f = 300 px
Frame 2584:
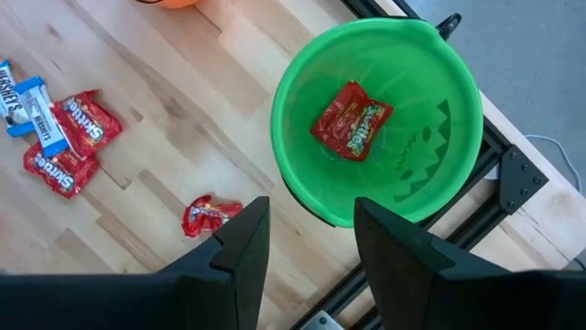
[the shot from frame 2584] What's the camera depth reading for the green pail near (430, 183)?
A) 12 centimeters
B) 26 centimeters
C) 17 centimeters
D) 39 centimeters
B) 26 centimeters
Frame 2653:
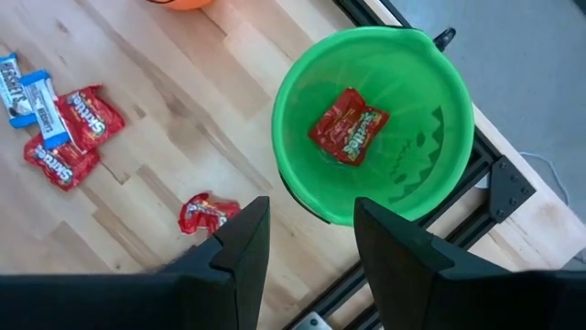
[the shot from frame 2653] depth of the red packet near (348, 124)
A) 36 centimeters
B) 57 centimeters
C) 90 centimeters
A) 36 centimeters
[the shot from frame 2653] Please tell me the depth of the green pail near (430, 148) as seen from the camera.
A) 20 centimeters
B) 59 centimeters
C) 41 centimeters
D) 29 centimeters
D) 29 centimeters
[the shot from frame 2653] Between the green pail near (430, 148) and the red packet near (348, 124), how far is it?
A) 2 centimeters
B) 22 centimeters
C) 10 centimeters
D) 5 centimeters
C) 10 centimeters
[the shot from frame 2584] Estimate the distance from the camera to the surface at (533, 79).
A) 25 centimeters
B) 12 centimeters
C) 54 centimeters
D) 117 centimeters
D) 117 centimeters
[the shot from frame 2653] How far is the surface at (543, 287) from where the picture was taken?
4 centimeters
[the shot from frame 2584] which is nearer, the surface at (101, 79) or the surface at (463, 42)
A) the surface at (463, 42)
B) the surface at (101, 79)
B) the surface at (101, 79)
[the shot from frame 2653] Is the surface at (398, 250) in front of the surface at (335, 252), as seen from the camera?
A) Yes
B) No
A) Yes
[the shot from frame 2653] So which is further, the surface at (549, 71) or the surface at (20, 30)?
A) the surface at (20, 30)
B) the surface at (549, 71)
B) the surface at (549, 71)
